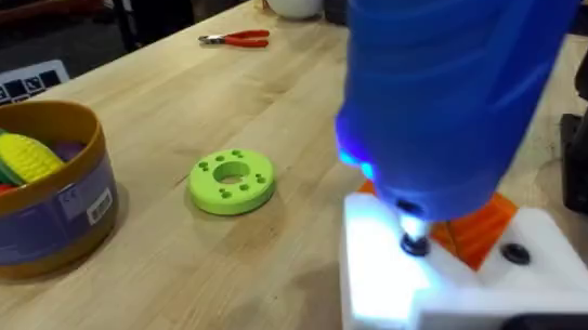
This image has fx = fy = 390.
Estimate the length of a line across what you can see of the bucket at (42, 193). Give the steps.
Physical size ~ 15.7 cm
Edge pixels: (50, 101), (50, 272)
Size in the image = 272 - 101 = 171 px
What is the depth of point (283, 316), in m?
0.31
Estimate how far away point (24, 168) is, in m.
0.31
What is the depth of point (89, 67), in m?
2.76
